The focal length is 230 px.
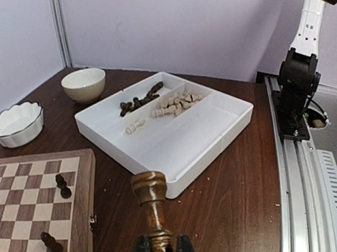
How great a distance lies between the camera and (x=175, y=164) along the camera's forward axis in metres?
0.388

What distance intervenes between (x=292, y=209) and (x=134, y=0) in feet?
2.272

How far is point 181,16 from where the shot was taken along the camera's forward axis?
0.641 m

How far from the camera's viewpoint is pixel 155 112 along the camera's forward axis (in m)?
0.498

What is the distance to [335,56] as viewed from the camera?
1.825 ft

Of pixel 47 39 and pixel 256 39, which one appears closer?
pixel 256 39

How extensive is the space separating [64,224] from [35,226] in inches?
1.84

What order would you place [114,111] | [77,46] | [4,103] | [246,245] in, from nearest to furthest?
1. [246,245]
2. [114,111]
3. [4,103]
4. [77,46]

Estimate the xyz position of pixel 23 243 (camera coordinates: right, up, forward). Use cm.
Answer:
(-19.2, -15.7, 23.6)

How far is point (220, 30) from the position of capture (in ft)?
2.092

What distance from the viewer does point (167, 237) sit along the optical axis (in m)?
0.093

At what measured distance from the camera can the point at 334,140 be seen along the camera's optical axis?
0.418 meters

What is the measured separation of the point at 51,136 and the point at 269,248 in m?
0.463

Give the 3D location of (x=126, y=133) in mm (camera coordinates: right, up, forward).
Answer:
(-85, -14, 455)

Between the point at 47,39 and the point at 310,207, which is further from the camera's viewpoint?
the point at 47,39

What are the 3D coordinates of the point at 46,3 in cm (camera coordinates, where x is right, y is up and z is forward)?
(-43.2, 44.2, 65.9)

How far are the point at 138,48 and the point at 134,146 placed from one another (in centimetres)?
44.1

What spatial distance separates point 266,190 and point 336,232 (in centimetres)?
13.6

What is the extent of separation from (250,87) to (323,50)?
273 millimetres

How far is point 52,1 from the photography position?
68.0 cm

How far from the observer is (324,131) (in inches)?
17.40

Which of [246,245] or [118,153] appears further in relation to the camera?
[118,153]

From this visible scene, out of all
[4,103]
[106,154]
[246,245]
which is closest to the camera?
[246,245]
